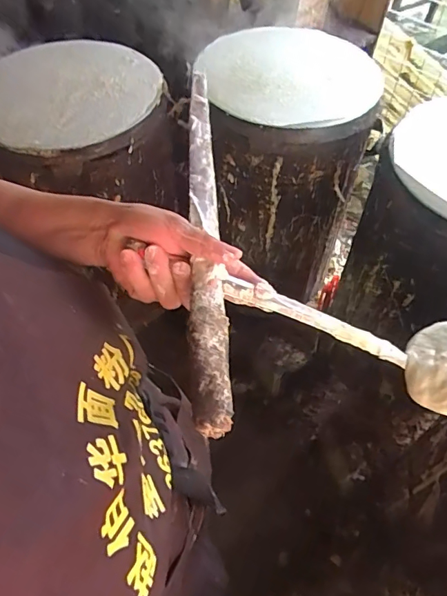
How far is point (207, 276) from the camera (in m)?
0.40
